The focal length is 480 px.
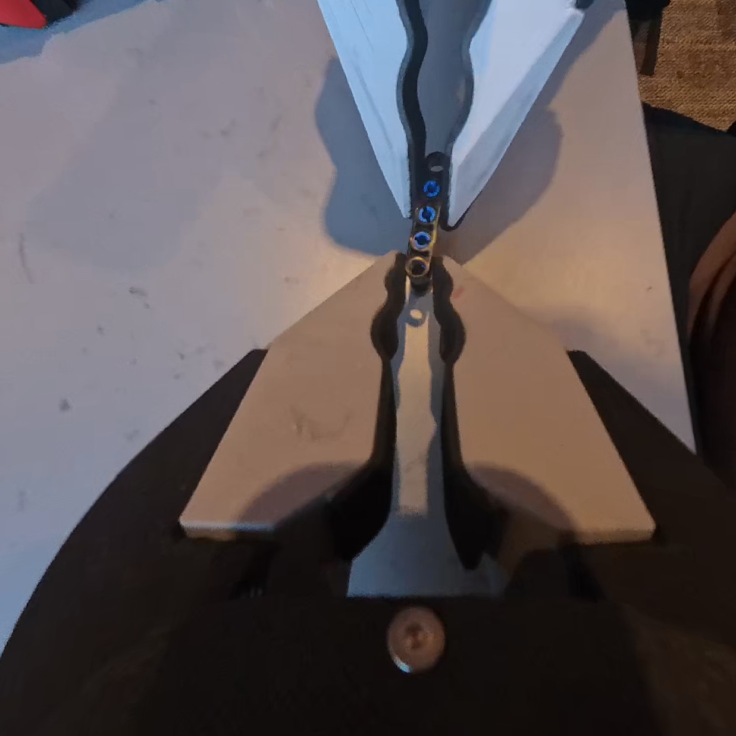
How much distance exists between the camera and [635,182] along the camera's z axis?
6.57 inches

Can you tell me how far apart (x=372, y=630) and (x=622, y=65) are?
217mm

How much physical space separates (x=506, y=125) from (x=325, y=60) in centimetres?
10.1

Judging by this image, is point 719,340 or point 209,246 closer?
point 209,246

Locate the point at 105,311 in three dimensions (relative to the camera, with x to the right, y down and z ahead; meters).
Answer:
(-0.088, -0.022, 0.174)

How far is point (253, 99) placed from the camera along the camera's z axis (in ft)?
0.583

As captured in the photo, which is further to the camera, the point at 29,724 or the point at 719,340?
the point at 719,340

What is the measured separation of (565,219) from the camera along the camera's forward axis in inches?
6.60

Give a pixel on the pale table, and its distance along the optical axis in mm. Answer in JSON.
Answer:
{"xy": [97, 228], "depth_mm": 177}

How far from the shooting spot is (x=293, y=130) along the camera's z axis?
0.176 metres

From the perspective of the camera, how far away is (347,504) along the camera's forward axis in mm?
72

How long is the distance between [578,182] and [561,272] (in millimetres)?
37

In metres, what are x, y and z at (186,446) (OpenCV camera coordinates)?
(-0.028, 0.011, 0.081)

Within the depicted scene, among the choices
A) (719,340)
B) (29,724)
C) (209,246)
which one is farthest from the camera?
(719,340)

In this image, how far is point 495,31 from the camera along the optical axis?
99 millimetres

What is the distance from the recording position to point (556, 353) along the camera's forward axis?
3.58 inches

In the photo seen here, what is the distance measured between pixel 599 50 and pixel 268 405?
0.196 m

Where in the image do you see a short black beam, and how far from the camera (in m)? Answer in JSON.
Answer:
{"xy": [423, 228], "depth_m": 0.135}

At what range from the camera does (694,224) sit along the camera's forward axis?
0.827 feet
